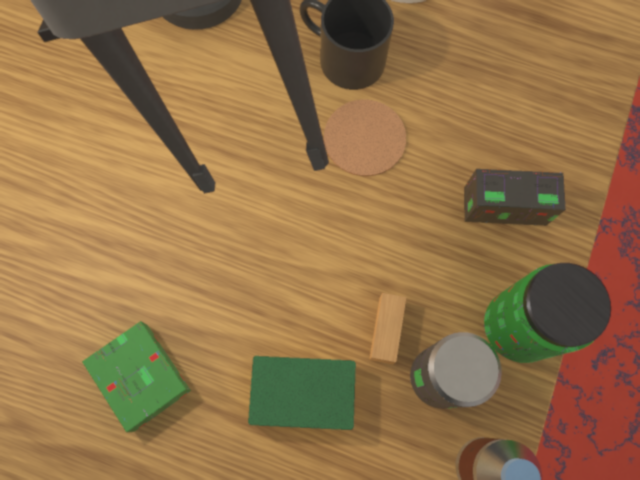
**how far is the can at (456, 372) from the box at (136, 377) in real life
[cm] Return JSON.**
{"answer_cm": 32.3}

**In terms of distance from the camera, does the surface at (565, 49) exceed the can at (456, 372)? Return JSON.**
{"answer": true}

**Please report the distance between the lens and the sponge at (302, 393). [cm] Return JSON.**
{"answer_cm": 64.9}

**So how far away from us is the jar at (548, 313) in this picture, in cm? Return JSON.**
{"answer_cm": 56.8}

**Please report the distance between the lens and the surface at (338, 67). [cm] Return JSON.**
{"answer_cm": 74.4}

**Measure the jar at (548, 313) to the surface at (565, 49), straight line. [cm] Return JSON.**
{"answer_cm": 39.8}

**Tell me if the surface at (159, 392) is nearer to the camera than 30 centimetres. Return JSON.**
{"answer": false}

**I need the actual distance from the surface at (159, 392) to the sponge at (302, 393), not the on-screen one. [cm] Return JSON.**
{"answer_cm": 14.6}

